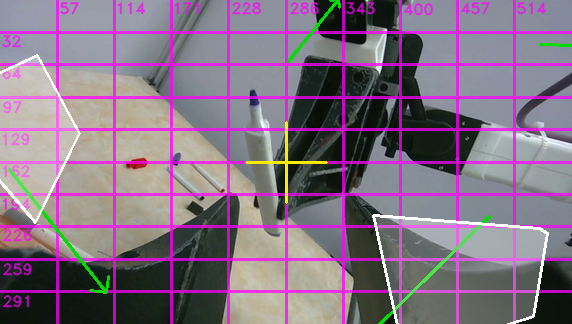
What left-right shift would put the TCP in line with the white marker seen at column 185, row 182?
Left: 0.188 metres.

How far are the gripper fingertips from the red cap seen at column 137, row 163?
0.405 metres.

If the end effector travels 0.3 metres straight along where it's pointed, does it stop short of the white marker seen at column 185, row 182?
No.

